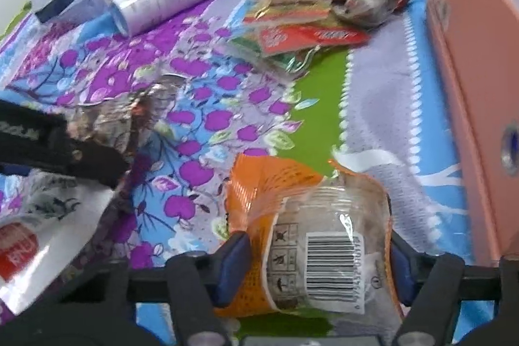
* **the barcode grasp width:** 0.019 m
